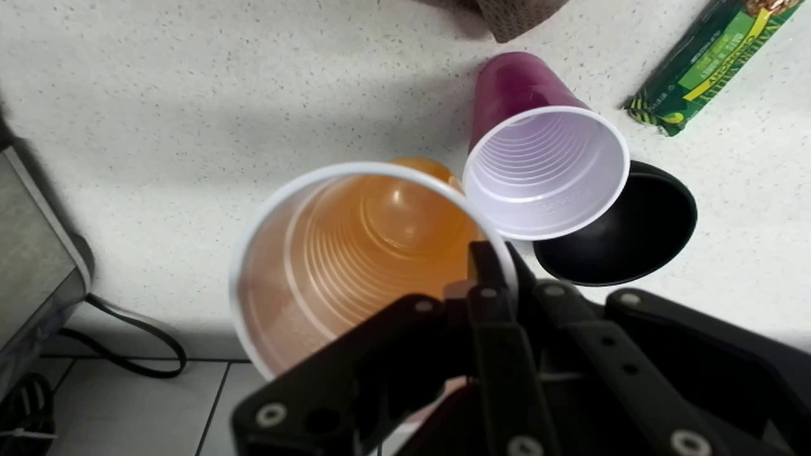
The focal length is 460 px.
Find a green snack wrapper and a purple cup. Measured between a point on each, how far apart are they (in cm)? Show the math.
Green snack wrapper: pixel (739, 23), depth ≈ 29.3 cm
Purple cup: pixel (545, 176), depth ≈ 29.7 cm
Difference in the image plane ≈ 15.4 cm
Depth difference = 29.7 - 29.3 = 0.4 cm
Straight-line distance = √(difference in the image plane² + depth difference²) = √(15.4² + 0.4²) = 15.4 cm
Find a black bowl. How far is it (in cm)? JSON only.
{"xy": [612, 252], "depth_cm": 41.0}
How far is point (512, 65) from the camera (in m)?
0.307
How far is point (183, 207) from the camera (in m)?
0.442
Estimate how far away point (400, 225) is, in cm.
24.0
